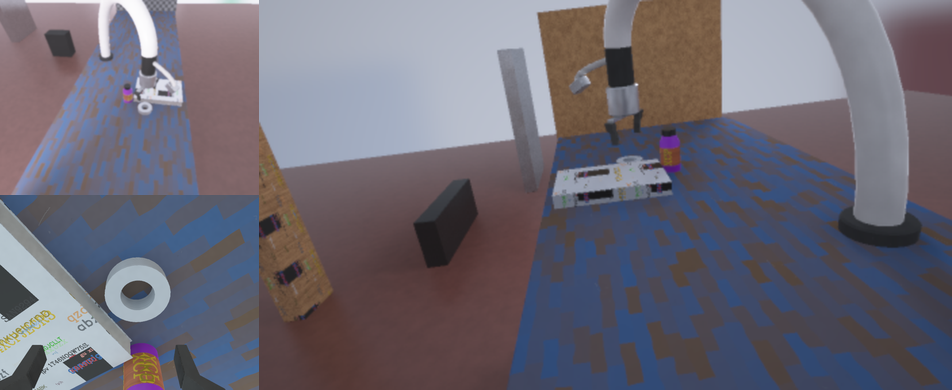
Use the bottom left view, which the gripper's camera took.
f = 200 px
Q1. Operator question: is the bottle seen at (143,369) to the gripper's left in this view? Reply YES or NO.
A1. NO

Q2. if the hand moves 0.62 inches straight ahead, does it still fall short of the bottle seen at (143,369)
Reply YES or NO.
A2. YES

